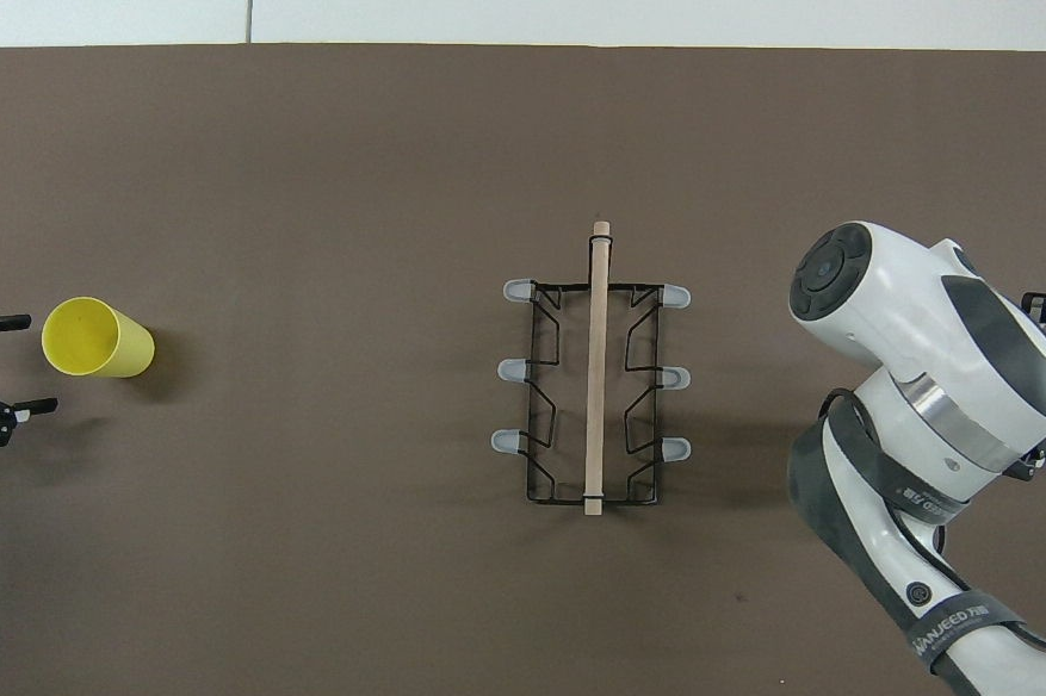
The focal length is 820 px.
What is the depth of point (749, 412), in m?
0.851
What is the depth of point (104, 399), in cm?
85.1
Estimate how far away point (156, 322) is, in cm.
85.7
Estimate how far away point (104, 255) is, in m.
0.877
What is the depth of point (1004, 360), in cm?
45.7
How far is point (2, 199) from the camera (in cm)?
88.2
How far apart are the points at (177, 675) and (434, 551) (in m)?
0.280
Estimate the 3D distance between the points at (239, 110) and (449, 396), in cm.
39.1
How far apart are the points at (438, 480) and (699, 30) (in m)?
0.571
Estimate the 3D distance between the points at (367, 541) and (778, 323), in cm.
48.8
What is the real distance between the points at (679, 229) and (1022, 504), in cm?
45.8
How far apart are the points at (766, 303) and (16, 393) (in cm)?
79.3
